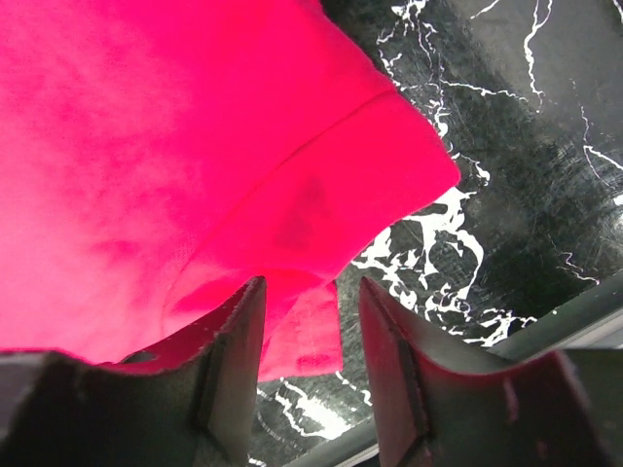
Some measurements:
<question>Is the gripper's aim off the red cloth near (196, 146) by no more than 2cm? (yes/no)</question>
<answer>no</answer>
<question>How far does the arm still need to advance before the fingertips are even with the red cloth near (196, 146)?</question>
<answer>Approximately 44mm.</answer>
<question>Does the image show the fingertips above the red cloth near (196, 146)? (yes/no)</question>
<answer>No.</answer>
